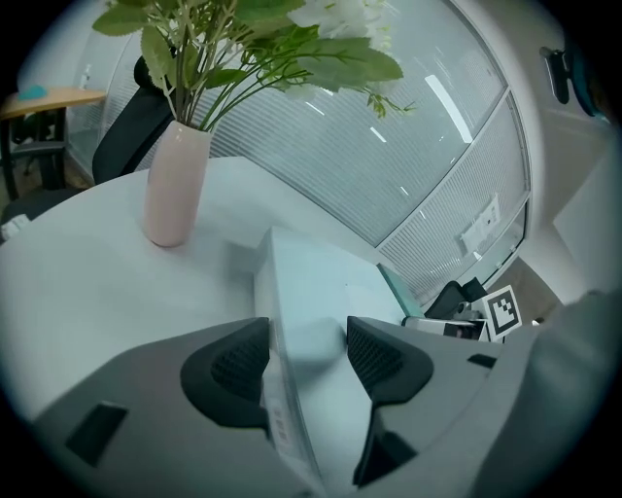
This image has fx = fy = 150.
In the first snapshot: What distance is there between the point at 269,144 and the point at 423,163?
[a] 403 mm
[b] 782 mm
[b]
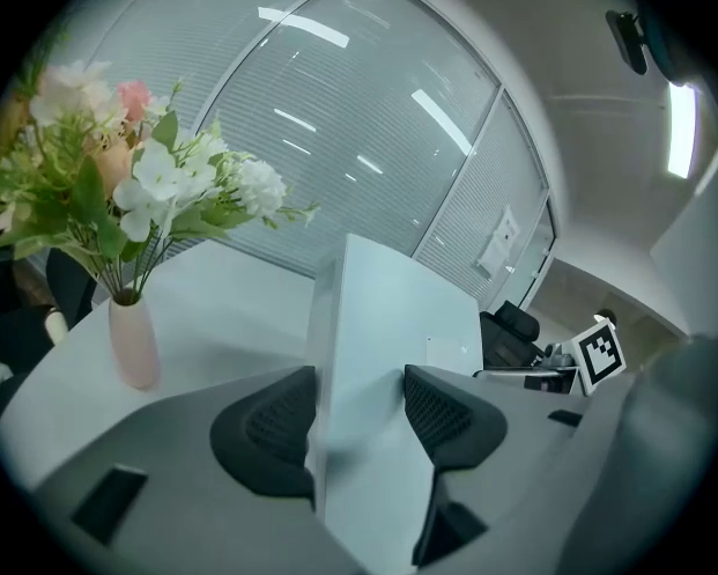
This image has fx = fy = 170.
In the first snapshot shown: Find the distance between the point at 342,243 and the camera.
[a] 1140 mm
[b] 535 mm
[b]
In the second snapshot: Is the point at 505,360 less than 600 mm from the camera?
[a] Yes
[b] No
[b]
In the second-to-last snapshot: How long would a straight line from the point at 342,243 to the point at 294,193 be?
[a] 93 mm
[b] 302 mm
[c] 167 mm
[b]
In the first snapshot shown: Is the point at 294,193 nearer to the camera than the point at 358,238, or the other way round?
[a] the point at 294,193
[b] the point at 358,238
[a]
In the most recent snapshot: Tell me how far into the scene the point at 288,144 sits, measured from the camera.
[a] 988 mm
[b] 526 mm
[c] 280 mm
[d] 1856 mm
[b]
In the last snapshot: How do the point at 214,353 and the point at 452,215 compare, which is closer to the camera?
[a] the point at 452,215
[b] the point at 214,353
[b]
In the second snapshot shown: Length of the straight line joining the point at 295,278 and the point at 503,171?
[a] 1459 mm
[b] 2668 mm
[a]
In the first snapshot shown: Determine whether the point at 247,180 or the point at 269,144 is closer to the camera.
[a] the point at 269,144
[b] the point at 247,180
[b]
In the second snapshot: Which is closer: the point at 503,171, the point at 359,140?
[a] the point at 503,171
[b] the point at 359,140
[b]
